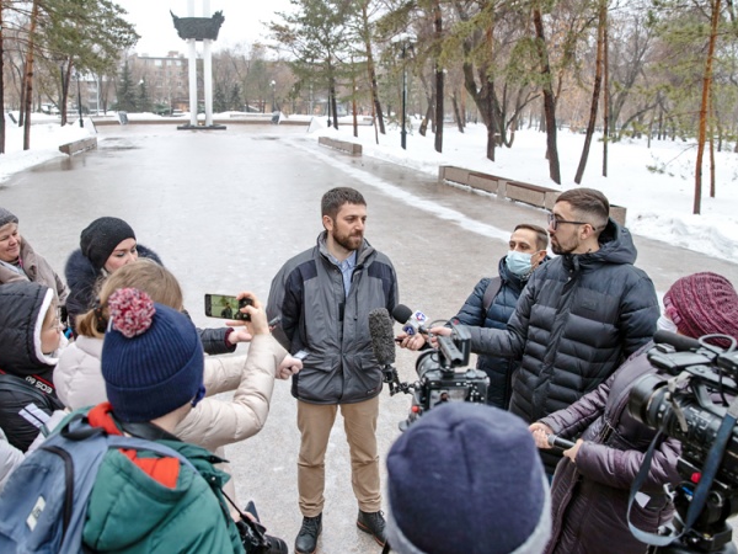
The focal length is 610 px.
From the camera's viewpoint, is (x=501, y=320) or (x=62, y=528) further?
(x=501, y=320)

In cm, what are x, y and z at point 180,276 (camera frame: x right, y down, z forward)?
(-260, -1, 823)

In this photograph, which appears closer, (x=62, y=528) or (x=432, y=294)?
(x=62, y=528)

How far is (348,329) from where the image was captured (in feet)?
10.9

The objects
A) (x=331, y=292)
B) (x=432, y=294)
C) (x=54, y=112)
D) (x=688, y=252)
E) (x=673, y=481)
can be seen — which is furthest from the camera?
(x=54, y=112)

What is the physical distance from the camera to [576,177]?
836 inches

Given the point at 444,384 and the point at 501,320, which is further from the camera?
the point at 501,320

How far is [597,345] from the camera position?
9.62 feet

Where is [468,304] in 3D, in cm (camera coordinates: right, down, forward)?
(63, 18, 394)

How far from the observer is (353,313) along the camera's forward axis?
334 centimetres

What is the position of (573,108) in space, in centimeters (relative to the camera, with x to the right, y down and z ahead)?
(2151, -1771, 6546)

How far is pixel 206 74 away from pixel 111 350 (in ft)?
187

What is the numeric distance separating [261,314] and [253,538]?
2.74 ft

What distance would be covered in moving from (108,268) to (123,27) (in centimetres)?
3751

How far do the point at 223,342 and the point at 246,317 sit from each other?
1.49 ft

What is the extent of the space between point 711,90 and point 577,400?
582 inches

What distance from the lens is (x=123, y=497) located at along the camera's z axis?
124 cm

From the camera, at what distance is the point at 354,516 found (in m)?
3.71

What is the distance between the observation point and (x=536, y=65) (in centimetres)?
1777

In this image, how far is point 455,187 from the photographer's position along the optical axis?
725 inches

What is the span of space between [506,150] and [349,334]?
31810 mm

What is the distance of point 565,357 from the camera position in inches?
118

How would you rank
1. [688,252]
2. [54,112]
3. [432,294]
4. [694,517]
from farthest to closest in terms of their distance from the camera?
[54,112], [688,252], [432,294], [694,517]
